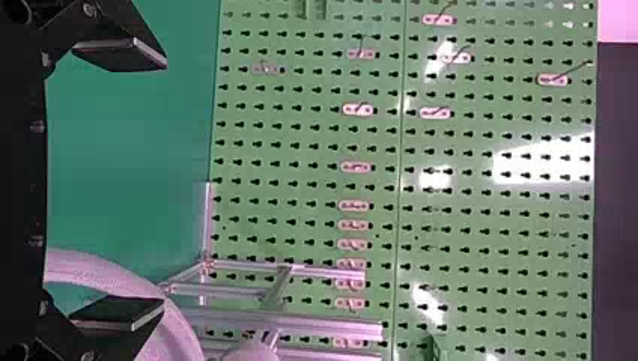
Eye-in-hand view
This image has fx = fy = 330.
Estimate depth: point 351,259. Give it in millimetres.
~842 millimetres.
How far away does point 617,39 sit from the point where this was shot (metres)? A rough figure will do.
~0.91 metres.
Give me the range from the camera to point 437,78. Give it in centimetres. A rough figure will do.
~85 centimetres.
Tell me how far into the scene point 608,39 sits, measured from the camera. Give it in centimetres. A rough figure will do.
~91 centimetres.
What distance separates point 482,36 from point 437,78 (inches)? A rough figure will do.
~7 inches.
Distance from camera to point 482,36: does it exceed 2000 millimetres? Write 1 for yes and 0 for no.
0
